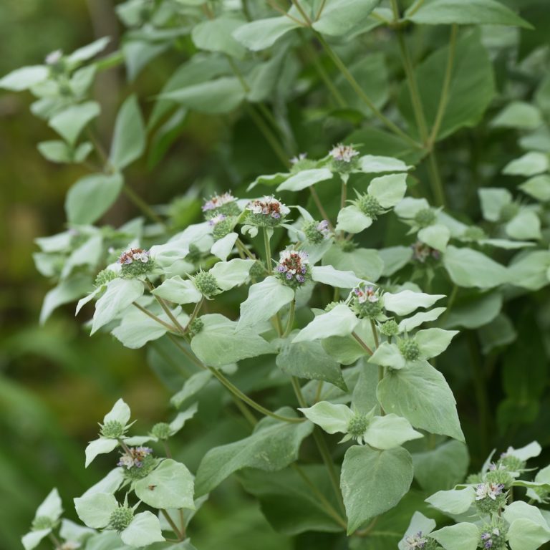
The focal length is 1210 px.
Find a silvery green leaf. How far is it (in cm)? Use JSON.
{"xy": [255, 451], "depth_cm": 41.9}
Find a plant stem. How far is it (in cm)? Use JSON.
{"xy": [320, 445], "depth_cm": 44.1}
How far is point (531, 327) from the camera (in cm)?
56.0
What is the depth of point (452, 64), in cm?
54.3
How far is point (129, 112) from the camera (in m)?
0.589
